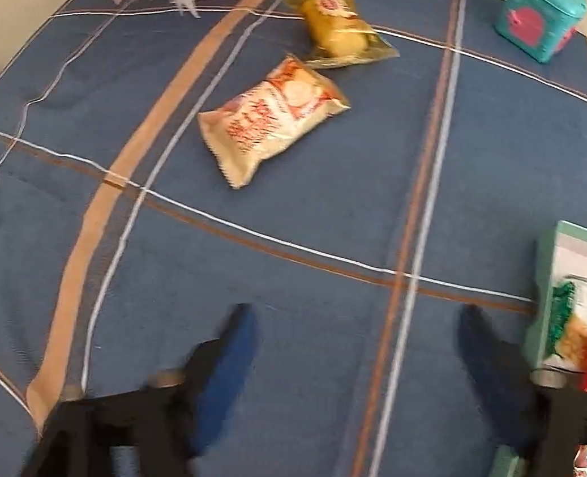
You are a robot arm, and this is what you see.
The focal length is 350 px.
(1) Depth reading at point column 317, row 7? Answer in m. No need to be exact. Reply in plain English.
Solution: Looks like 0.24 m.
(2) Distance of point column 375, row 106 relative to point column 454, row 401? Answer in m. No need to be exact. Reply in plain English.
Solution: Looks like 0.22 m.
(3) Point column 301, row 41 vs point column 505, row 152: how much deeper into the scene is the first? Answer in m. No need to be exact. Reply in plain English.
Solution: Point column 301, row 41 is 0.06 m farther back.
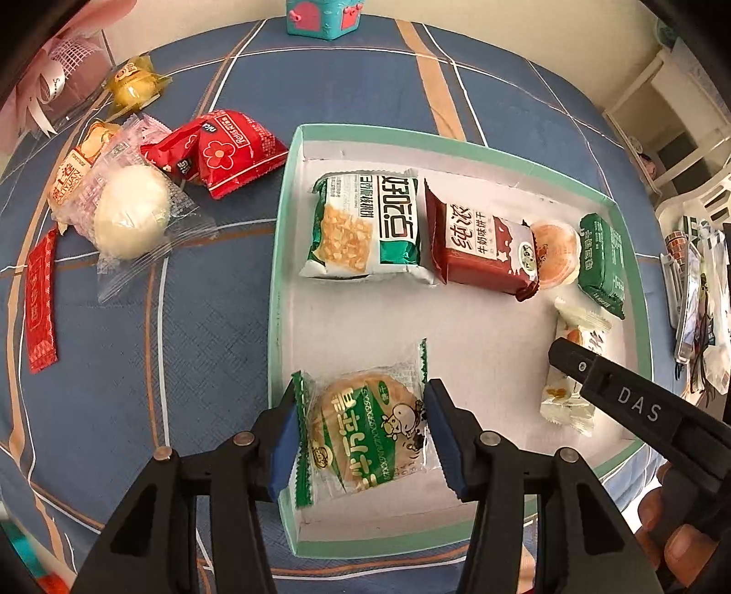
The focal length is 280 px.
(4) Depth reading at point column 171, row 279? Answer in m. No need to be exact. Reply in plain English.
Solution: Looks like 0.14 m.
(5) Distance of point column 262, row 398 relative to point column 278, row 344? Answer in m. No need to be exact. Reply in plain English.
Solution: Looks like 0.03 m.
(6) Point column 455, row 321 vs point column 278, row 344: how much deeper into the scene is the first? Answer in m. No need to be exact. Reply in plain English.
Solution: Point column 455, row 321 is 0.03 m farther back.
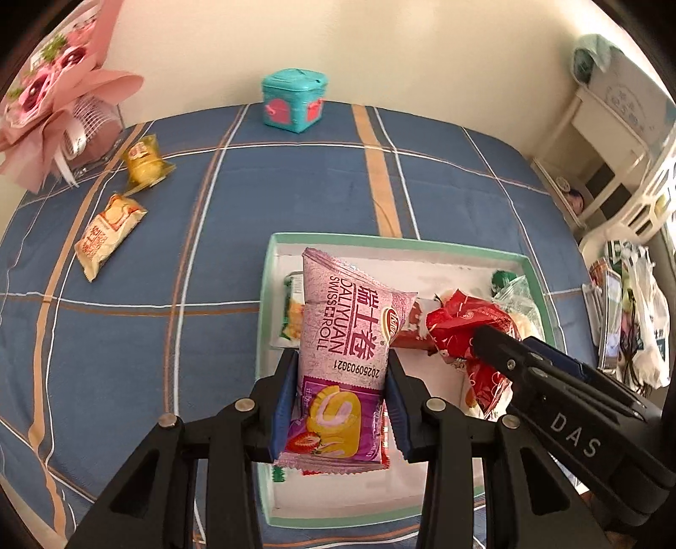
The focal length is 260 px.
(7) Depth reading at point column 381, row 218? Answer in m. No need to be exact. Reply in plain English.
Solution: Looks like 0.28 m.
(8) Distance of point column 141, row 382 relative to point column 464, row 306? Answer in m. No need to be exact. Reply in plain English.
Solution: Looks like 0.26 m.
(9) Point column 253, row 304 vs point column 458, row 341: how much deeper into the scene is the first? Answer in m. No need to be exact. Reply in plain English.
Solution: Point column 253, row 304 is 0.09 m farther back.
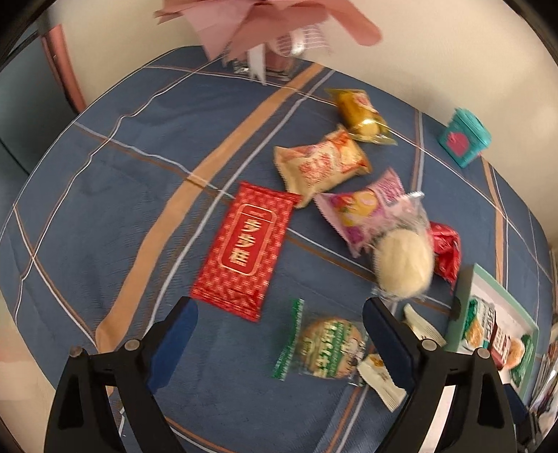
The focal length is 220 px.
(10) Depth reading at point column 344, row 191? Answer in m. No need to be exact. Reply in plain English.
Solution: Looks like 0.23 m.
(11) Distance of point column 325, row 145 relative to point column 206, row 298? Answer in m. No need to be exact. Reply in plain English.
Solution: Looks like 0.18 m.
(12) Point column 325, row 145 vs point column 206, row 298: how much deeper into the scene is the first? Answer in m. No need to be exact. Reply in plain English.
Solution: Point column 325, row 145 is 0.04 m farther back.
